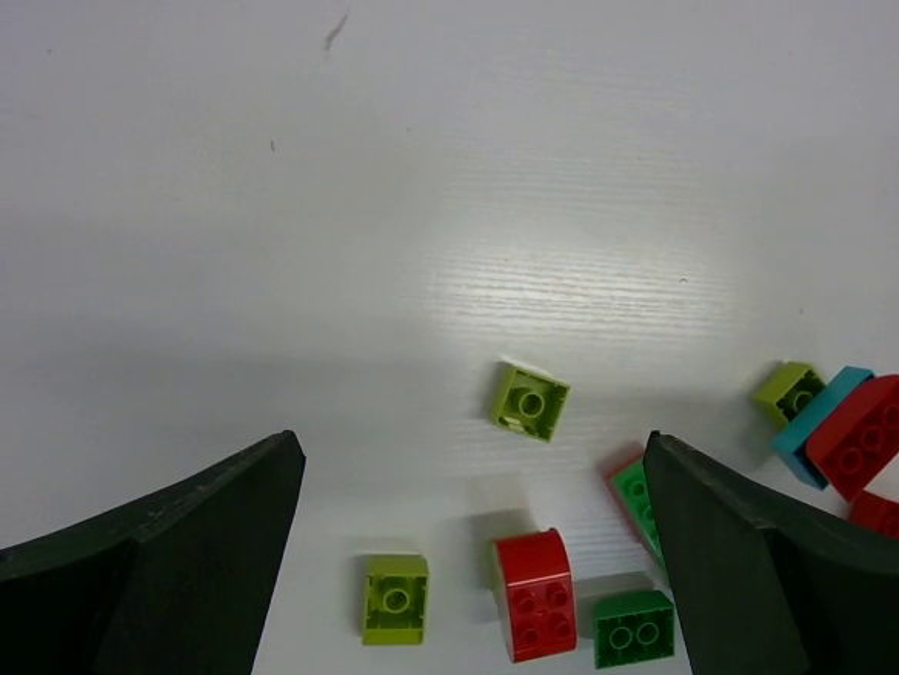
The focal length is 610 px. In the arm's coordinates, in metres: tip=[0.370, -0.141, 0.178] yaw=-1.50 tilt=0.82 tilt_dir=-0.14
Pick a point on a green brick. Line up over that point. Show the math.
Green brick: at (634, 623)
Going straight down, the gripper lands at: (415, 383)
Gap right in the image ~ 0.118 m
Gap up in the image ~ -0.138 m
Image right, in the arm's axes = (cos(yaw), sin(yaw)) = (cos(-1.50), sin(-1.50)) = (0.071, -0.997)
Image up, in the arm's axes = (-sin(yaw), cos(yaw)) = (0.997, 0.071)
Move = gap right * image right + gap up * image up = 0.118 * (0.071, -0.997) + (-0.138) * (0.997, 0.071) = (-0.129, -0.127) m
New position = tip + move = (0.370, -0.141) + (-0.129, -0.127) = (0.241, -0.268) m
Distance to move = sqrt((-0.129)**2 + (-0.127)**2) = 0.181 m
Lined up before moving (within 0.02 m)? 0.181 >= 0.02, so no
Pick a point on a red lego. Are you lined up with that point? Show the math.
Red lego: at (531, 561)
Going straight down, the gripper lands at: (415, 383)
Gap right in the image ~ 0.048 m
Gap up in the image ~ -0.082 m
Image right, in the arm's axes = (cos(yaw), sin(yaw)) = (cos(-1.50), sin(-1.50)) = (0.071, -0.997)
Image up, in the arm's axes = (-sin(yaw), cos(yaw)) = (0.997, 0.071)
Move = gap right * image right + gap up * image up = 0.048 * (0.071, -0.997) + (-0.082) * (0.997, 0.071) = (-0.078, -0.054) m
New position = tip + move = (0.370, -0.141) + (-0.078, -0.054) = (0.292, -0.195) m
Distance to move = sqrt((-0.078)**2 + (-0.054)**2) = 0.095 m
Lined up (within 0.02 m)? 0.095 >= 0.02, so no
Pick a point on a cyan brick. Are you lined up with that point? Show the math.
Cyan brick: at (792, 439)
Going straight down, the gripper lands at: (415, 383)
Gap right in the image ~ 0.199 m
Gap up in the image ~ -0.034 m
Image right, in the arm's axes = (cos(yaw), sin(yaw)) = (cos(-1.50), sin(-1.50)) = (0.071, -0.997)
Image up, in the arm's axes = (-sin(yaw), cos(yaw)) = (0.997, 0.071)
Move = gap right * image right + gap up * image up = 0.199 * (0.071, -0.997) + (-0.034) * (0.997, 0.071) = (-0.020, -0.201) m
New position = tip + move = (0.370, -0.141) + (-0.020, -0.201) = (0.350, -0.342) m
Distance to move = sqrt((-0.020)**2 + (-0.201)**2) = 0.202 m
Lined up (within 0.02 m)? 0.202 >= 0.02, so no
